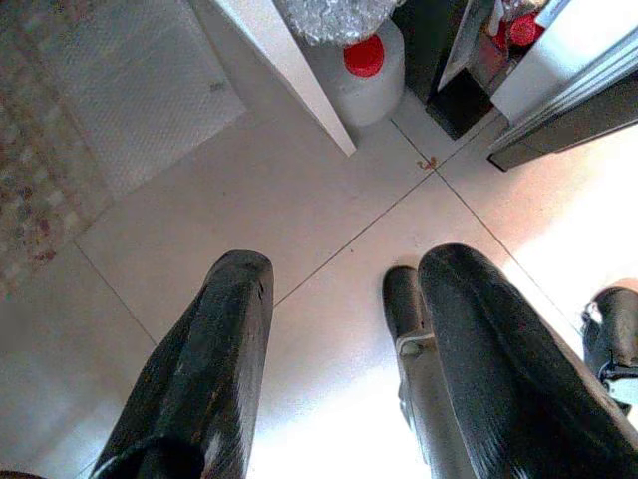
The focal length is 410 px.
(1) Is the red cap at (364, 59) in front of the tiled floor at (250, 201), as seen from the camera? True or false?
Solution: true
